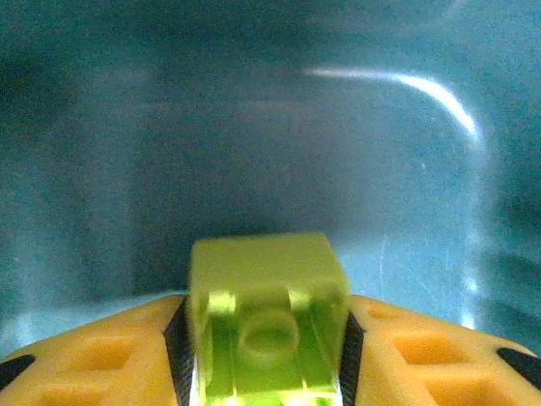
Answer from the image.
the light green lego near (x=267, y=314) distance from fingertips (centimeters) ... 1.6
